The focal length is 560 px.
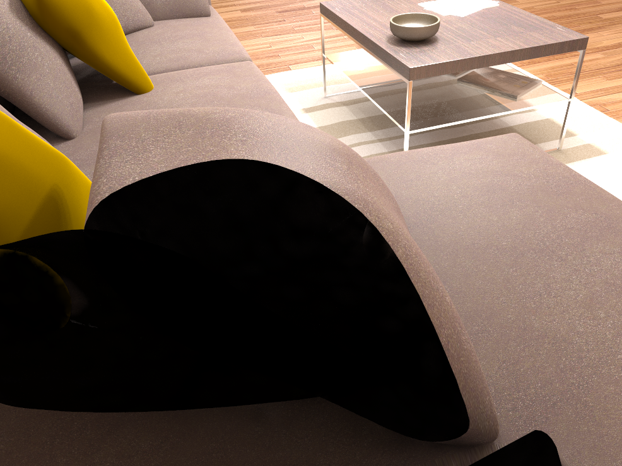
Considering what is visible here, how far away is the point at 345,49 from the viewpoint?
4.11m

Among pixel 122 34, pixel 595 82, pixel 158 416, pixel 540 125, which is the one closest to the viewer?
pixel 158 416

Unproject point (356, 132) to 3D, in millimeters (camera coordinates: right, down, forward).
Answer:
(246, -541, 3010)

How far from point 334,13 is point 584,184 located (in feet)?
6.04

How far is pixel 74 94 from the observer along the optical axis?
1.94m

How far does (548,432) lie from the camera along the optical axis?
3.01 feet

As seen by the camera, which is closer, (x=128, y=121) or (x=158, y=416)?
(x=158, y=416)

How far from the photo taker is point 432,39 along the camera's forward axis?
249cm

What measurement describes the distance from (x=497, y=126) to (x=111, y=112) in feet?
6.50

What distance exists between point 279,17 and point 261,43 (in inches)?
26.8

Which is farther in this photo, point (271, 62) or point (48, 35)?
point (271, 62)

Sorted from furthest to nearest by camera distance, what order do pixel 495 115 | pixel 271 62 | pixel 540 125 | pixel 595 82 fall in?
pixel 271 62 > pixel 595 82 > pixel 540 125 > pixel 495 115

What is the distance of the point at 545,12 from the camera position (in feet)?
15.1

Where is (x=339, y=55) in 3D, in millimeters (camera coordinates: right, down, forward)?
(162, -1029, 3232)

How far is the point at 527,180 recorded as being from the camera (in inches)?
58.7

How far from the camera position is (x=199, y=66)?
2.41 m

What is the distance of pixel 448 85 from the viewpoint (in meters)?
2.80

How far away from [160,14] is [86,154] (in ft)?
4.57

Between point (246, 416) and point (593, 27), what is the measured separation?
174 inches

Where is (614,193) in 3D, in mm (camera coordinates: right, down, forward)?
(1319, -171, 2421)

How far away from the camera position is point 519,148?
1697 millimetres

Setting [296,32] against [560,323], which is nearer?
[560,323]

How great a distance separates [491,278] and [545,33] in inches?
70.0
